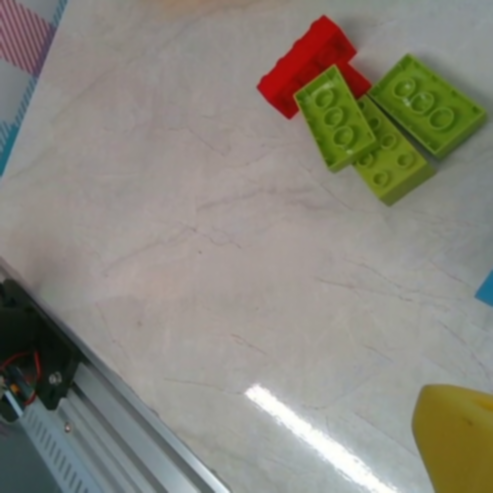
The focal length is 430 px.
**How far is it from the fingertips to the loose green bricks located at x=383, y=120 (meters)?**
0.229

